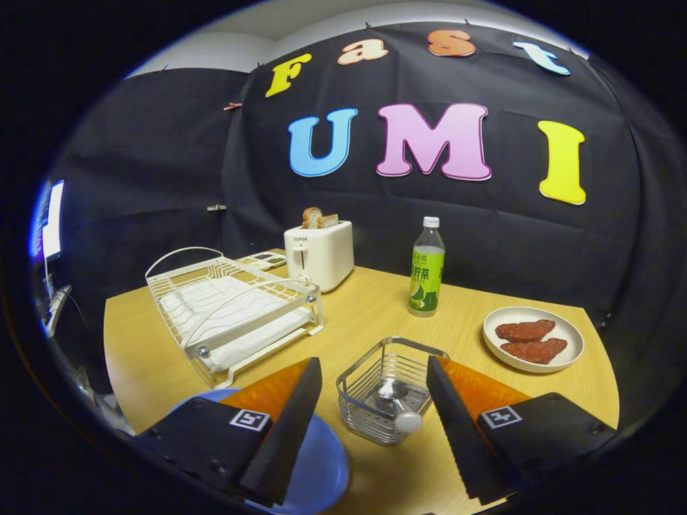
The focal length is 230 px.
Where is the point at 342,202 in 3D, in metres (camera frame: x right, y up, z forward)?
(-0.007, 0.219, 0.788)

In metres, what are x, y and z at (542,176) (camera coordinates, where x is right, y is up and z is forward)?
(0.536, 0.274, 0.434)

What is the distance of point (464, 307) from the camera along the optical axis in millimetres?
440

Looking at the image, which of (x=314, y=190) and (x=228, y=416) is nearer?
(x=228, y=416)

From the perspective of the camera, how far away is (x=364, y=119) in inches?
26.40

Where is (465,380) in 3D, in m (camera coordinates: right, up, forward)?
(0.062, -0.074, 0.094)

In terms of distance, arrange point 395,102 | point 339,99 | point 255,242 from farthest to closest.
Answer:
point 255,242, point 339,99, point 395,102

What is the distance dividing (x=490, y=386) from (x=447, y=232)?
23.99 inches

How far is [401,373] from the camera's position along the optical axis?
0.254 metres

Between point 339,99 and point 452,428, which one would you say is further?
point 339,99

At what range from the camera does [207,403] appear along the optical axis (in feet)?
0.224

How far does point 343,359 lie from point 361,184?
615 millimetres

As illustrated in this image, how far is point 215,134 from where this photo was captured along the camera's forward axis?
36.97 inches

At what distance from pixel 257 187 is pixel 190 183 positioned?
0.366 m

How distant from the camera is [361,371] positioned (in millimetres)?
273

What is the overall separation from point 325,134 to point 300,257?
0.574 metres

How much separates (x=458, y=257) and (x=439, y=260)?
11.13 inches

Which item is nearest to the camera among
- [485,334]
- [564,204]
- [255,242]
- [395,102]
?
[485,334]

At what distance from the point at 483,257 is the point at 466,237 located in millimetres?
82

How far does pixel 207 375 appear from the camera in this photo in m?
0.259

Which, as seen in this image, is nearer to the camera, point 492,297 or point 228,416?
point 228,416

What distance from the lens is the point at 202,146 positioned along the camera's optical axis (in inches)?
35.42

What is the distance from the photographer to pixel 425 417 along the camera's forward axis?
0.631 ft
